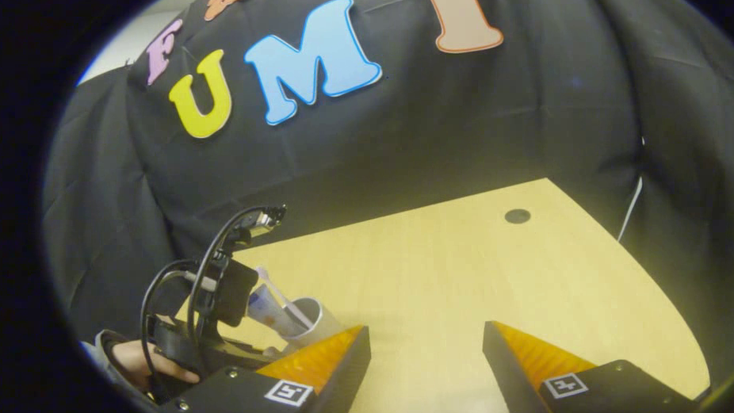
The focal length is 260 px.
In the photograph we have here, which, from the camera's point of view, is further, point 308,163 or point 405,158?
point 308,163

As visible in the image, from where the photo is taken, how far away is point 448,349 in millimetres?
258

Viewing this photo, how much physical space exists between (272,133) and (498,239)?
2.126ft

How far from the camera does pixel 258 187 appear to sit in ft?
2.539

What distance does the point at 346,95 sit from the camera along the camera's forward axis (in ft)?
1.785

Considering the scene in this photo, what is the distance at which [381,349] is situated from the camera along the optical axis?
0.970 ft

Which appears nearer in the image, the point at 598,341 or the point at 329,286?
the point at 598,341

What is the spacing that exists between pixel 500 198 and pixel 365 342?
0.516 meters

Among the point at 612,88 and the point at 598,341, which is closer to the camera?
the point at 598,341

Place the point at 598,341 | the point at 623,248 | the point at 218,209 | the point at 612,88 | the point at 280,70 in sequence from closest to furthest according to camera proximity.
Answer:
the point at 598,341 < the point at 623,248 < the point at 612,88 < the point at 280,70 < the point at 218,209

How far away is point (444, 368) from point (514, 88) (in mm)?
594

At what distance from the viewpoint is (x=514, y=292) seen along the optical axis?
29.5cm

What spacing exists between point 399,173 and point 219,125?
2.035 ft

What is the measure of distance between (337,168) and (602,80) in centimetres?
69.5

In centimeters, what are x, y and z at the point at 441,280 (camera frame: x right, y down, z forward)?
(11.7, 13.6, 38.3)

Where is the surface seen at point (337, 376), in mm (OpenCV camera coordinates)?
(-18, 82, 88)

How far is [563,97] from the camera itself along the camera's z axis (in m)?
0.377

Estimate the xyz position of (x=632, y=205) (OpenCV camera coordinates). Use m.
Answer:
(0.638, -0.017, 0.367)

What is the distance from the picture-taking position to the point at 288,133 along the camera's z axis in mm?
654

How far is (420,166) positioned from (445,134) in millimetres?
108

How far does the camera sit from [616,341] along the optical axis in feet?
0.470

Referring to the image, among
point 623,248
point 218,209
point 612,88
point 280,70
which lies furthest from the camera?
point 218,209

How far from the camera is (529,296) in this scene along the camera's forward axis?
0.277m
